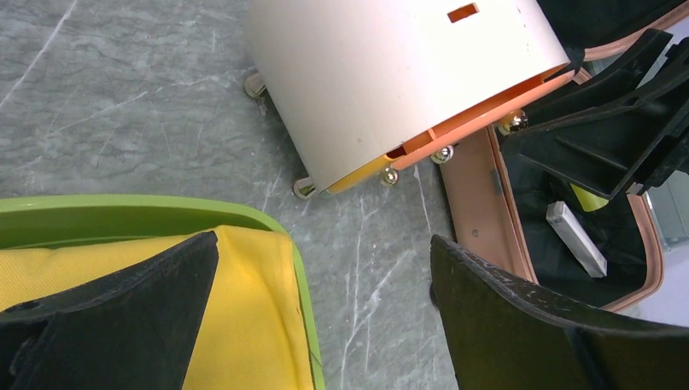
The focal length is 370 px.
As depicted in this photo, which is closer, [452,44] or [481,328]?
[481,328]

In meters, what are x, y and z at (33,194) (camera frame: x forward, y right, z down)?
(0.282, -0.245, -0.001)

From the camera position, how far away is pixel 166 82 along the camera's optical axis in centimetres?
36.5

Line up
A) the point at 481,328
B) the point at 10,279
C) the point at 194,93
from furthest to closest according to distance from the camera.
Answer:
1. the point at 194,93
2. the point at 10,279
3. the point at 481,328

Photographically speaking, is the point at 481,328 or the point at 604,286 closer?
the point at 481,328

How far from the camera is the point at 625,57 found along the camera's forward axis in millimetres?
269

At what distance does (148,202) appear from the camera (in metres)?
0.252

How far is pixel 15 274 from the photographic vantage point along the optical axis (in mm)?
197

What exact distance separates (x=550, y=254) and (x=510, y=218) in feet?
0.862

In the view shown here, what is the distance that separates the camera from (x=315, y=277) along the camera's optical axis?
15.62 inches

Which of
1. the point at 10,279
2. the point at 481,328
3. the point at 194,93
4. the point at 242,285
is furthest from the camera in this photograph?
the point at 194,93

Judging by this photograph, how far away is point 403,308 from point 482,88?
30.1cm

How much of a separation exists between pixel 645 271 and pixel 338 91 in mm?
669

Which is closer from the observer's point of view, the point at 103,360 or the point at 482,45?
the point at 103,360

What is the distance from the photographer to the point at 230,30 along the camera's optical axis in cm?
42.1

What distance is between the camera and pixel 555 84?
0.259m

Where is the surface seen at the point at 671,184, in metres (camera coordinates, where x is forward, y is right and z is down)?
(0.654, 0.576, -0.018)

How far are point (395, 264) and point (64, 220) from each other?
0.343m

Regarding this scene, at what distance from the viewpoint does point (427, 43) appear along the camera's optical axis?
234mm

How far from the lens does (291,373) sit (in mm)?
269

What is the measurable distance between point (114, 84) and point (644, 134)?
426 mm

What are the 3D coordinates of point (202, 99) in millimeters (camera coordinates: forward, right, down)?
(381, -148, -100)

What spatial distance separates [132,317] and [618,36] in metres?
0.821
